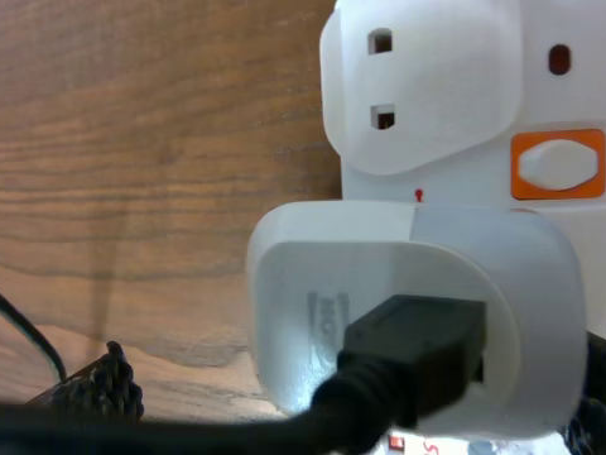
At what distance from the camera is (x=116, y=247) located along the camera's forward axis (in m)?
0.187

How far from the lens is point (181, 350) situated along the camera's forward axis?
0.586 ft

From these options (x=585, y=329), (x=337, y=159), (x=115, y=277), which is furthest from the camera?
(x=115, y=277)

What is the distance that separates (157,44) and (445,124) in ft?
0.412

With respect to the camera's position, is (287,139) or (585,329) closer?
(585,329)

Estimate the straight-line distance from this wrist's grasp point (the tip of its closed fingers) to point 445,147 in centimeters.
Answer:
6.1

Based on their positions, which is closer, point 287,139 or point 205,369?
point 287,139

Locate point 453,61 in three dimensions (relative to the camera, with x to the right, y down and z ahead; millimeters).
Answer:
(35, -38, 92)

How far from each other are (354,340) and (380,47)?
80mm

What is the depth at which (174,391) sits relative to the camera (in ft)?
0.599

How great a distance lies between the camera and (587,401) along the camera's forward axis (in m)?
0.075

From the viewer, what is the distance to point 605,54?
84mm

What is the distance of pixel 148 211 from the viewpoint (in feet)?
0.582

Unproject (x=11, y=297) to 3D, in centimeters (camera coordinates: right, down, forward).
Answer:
(-15.3, 3.7, 22.3)

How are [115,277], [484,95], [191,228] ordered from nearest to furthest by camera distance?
[484,95] < [191,228] < [115,277]

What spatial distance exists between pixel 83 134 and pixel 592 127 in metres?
0.192

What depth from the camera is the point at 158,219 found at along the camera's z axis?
17.5 centimetres

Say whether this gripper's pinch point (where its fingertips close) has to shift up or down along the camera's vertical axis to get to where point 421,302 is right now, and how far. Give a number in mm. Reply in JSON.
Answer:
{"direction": "up", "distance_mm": 22}

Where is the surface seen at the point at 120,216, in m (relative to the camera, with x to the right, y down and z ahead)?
(-0.080, -0.005, 0.184)

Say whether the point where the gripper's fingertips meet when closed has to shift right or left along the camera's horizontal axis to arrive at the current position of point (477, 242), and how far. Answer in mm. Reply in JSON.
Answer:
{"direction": "right", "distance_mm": 25}

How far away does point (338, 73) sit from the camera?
105mm

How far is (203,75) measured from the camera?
0.519 ft

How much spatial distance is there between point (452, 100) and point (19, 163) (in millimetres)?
209

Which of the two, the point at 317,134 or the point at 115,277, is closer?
the point at 317,134

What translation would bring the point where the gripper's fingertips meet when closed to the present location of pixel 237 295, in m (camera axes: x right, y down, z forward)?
(-0.030, -0.008, 0.068)

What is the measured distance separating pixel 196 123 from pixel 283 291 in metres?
0.101

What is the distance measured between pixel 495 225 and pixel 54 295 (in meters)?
0.211
